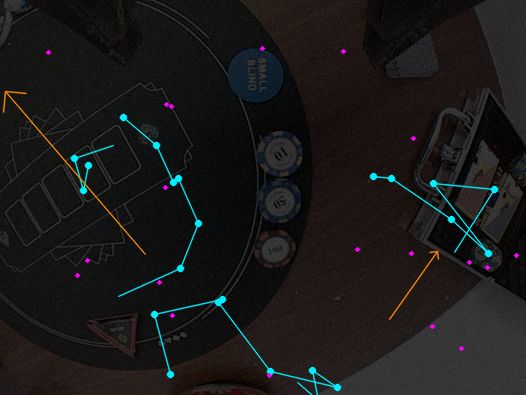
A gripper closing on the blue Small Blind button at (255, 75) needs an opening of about 4.9 cm.
